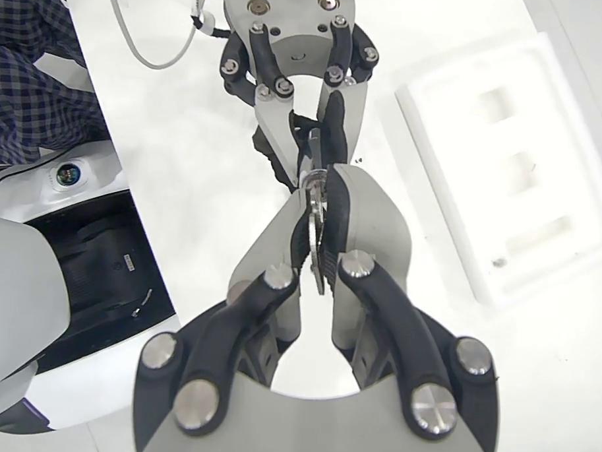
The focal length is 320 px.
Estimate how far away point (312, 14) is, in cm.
17.2
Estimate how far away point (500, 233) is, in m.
0.384
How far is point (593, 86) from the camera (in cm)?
106.5
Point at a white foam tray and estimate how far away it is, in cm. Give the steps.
Location: (505, 146)
Edges: (468, 53), (557, 281)
Span in pixels = √((557 - 468)² + (281 - 53)²) = 245 px
True span ≈ 30.7 cm
Distance from the camera = focal length × true span / span in pixels = 320 × 30.7 / 245 = 40.1 cm
